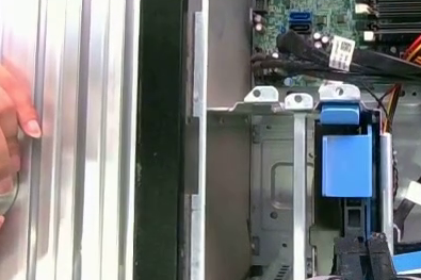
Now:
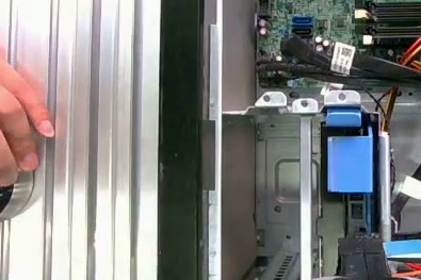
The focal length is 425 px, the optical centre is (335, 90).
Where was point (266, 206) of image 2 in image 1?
[262, 212]
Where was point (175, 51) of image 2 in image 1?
[155, 40]
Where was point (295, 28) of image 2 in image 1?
[293, 24]
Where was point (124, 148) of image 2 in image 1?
[113, 150]
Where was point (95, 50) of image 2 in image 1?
[84, 48]
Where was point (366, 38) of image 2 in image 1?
[367, 35]
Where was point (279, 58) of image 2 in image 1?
[276, 55]
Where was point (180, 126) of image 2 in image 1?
[160, 122]
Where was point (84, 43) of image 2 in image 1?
[73, 40]
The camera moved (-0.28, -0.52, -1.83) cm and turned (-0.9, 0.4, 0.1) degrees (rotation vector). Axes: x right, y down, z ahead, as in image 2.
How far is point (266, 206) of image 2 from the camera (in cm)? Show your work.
Match in image 1: (262, 212)
Lens distortion: small
Without the rotation = (262, 212) rotated by (0.9, -0.4, -0.1) degrees = (259, 205)
Parallax in x = 259 - 266 = -7 px, too small to triangulate
Depth by eye ≈ 34.9 cm
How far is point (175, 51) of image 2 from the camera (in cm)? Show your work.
Match in image 1: (155, 40)
Lens distortion: small
Without the rotation = (155, 40) rotated by (0.9, -0.4, -0.1) degrees = (151, 33)
Parallax in x = 151 - 175 = -24 px
Pixels from centre = 151 - 335 = -184 px
Depth = (focal length × move right - pixels from centre × move ahead) / parallax = (425 × (-0.28) - (-184) × (-1.83)) / (-24) = (-119 - 336.72) / (-24) = -455.72 / (-24) = 19.0 cm
